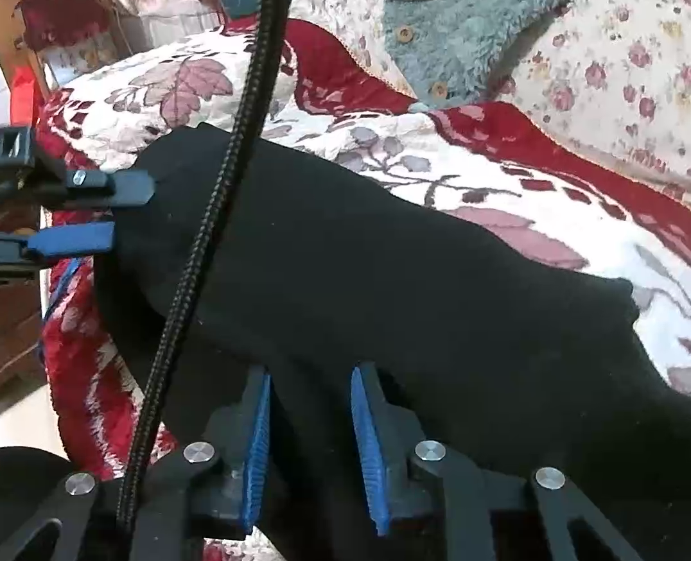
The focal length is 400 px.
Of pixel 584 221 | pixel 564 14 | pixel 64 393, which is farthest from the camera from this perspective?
pixel 564 14

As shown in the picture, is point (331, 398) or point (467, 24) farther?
point (467, 24)

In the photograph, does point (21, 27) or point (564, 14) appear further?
point (21, 27)

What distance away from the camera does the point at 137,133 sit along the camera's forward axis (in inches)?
17.14

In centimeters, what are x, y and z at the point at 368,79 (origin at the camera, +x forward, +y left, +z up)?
(54.9, -4.2, 30.5)

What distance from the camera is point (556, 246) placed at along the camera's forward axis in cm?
20.4

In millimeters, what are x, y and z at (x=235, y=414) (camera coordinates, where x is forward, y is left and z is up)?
(90, 26, -33)

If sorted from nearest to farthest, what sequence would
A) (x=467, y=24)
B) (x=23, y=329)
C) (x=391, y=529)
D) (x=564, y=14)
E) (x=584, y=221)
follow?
1. (x=391, y=529)
2. (x=584, y=221)
3. (x=564, y=14)
4. (x=467, y=24)
5. (x=23, y=329)

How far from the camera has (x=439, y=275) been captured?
153mm

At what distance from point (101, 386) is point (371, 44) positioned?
1.977 ft

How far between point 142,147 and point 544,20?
20.76 inches

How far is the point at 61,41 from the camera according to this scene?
898 millimetres

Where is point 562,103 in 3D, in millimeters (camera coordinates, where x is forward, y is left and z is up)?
(354, -242, 189)

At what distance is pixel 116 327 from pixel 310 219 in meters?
0.116

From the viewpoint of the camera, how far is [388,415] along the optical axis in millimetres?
92

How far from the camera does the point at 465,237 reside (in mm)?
168

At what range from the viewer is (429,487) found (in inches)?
2.73

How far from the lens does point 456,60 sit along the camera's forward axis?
1.373 feet

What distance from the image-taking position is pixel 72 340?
20.6cm

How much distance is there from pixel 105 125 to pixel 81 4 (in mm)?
1074

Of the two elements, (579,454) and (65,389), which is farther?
(65,389)

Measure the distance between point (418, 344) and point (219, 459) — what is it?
0.080 m
